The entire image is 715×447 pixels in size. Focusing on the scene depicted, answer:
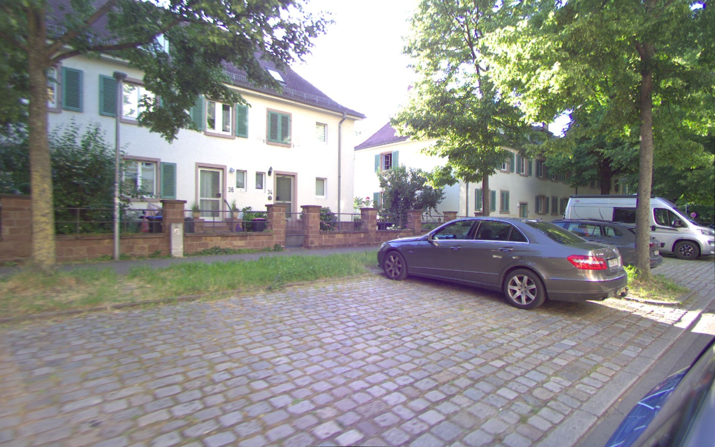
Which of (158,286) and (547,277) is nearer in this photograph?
(547,277)

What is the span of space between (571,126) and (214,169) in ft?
42.3

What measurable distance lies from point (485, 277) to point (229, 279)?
4.66 meters

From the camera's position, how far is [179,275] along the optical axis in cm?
692

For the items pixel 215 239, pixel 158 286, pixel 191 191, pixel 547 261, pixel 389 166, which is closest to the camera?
pixel 547 261

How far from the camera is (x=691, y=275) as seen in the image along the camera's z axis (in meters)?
9.94

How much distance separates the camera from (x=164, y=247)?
34.5 ft

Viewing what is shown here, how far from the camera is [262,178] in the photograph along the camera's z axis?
16.9m

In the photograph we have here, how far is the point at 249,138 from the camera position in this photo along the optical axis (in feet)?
53.5

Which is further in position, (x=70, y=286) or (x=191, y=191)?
(x=191, y=191)

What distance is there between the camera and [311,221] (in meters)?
13.7

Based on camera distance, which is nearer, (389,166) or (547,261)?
(547,261)

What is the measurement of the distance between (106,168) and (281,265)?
5906mm

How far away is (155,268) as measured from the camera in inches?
316

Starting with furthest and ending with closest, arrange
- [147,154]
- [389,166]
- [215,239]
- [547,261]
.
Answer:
1. [389,166]
2. [147,154]
3. [215,239]
4. [547,261]

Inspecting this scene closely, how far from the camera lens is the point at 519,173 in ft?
89.3

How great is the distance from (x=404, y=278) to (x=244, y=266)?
361 cm

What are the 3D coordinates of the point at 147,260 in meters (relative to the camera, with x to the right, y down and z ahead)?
(-5.32, 1.04, 9.59)

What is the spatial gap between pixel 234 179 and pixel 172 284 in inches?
407

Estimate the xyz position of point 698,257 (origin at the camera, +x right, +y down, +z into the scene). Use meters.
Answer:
(13.32, 1.43, 14.22)

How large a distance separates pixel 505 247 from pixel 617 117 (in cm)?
475

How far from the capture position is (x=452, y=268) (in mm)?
7073

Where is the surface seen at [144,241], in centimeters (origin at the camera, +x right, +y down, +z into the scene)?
(-574, 58, 1020)
